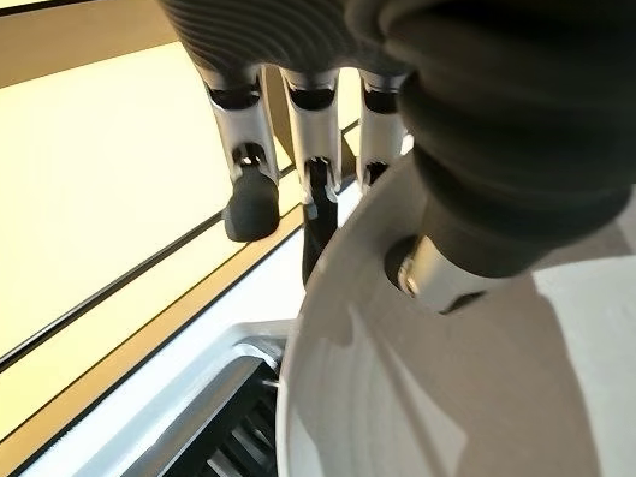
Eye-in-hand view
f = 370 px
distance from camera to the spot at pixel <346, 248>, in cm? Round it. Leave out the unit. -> 9
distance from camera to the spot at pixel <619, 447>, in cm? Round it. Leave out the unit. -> 10
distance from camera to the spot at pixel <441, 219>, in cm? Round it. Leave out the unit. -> 6
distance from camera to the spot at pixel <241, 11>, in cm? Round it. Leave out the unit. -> 8
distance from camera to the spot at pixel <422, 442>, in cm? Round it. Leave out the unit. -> 11
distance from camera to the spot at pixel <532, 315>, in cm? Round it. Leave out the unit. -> 11
